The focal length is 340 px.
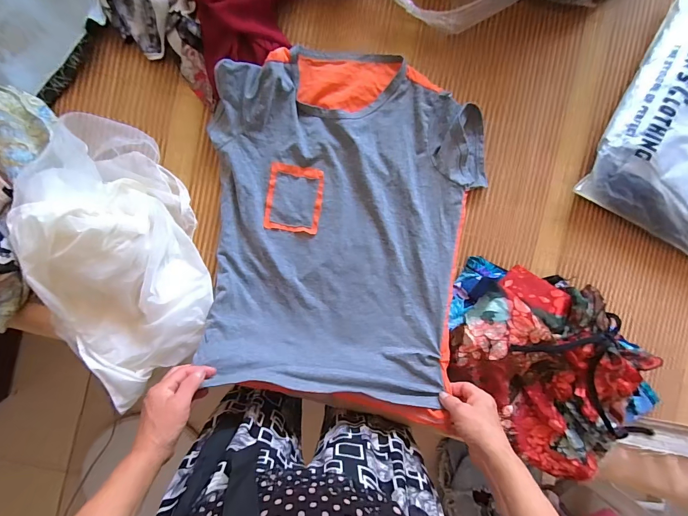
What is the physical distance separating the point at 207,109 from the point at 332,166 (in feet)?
0.702

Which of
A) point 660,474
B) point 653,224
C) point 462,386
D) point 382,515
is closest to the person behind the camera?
point 382,515

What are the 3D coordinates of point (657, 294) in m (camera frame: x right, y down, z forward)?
(0.525, 0.061, 0.574)

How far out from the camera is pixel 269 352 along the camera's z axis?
52.4 cm

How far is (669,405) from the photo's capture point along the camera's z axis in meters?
0.582

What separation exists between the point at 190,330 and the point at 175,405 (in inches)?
4.63

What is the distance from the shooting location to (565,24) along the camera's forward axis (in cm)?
55.1

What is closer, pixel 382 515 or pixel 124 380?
pixel 382 515

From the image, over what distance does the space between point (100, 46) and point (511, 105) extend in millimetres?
638

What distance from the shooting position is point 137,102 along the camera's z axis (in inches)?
21.06

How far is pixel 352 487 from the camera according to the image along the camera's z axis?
342 mm

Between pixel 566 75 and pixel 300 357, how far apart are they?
624 mm

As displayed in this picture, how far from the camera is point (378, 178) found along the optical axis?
0.543 meters

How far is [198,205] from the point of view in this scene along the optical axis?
0.546 m

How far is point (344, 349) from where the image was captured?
54.2 cm

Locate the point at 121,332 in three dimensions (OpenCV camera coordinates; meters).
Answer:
(-0.314, 0.105, 0.483)

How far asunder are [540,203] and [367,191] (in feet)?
0.929

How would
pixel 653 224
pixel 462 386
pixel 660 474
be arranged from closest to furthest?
1. pixel 462 386
2. pixel 653 224
3. pixel 660 474

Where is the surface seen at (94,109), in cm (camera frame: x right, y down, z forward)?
(-38.0, -22.5, 51.9)

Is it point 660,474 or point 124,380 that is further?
point 660,474

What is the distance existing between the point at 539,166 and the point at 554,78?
14.6 centimetres

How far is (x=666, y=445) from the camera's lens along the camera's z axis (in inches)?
22.72
